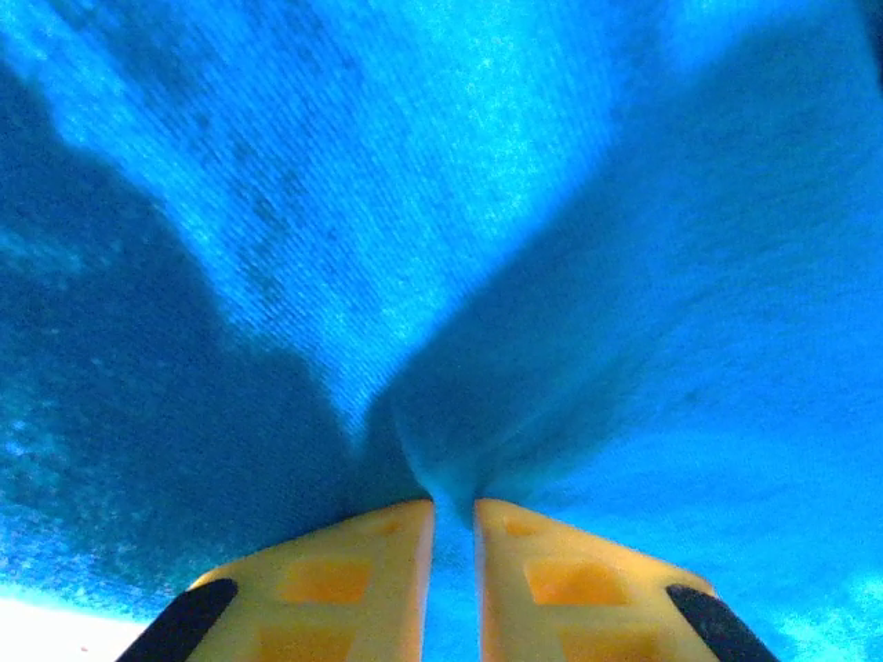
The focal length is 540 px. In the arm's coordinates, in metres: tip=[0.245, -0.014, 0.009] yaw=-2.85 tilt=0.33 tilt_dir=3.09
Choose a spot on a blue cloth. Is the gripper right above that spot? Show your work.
Blue cloth: pixel (341, 258)
Spot straight below the gripper: (448, 527)
Error right in the image ≈ -0.013 m
Error up in the image ≈ 0.052 m
Image right, in the arm's axes = (cos(yaw), sin(yaw)) = (cos(-2.85), sin(-2.85)) = (-0.958, -0.287)
Image up, in the arm's axes = (-sin(yaw), cos(yaw)) = (0.287, -0.958)
Move = error right * image right + error up * image up = -0.013 * (-0.958, -0.287) + 0.052 * (0.287, -0.958) = (0.027, -0.046) m
Target = tip + move = (0.245, -0.014) + (0.027, -0.046) = (0.272, -0.060) m
Distance to move = sqrt(0.027^2 + (-0.046)^2) = 0.053 m
Lined up (within 0.02 m)? 0.053 >= 0.02, so no
